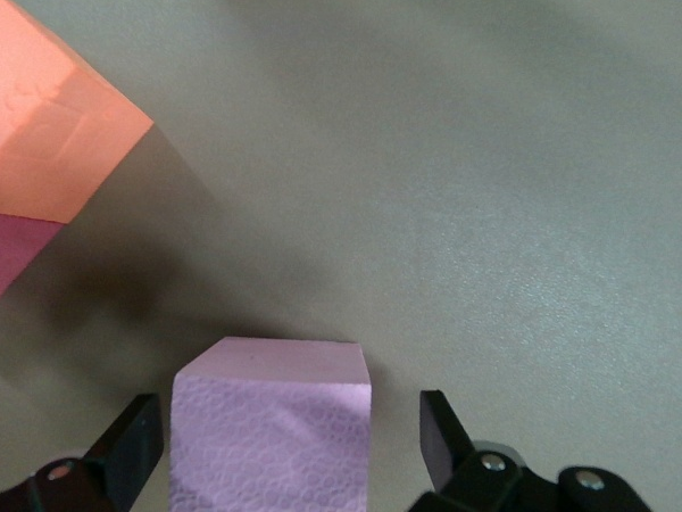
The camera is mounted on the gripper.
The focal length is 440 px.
1. Please report the left/right offset of the orange block @ (43, 128) from the gripper. (Unit: centimeters) Reply in plain English.
About 8.5 cm left.
2. how far the purple block @ (271, 412) from gripper fingers
(Unit: centimeters) Reply in plain English.
Close to 3.7 cm.
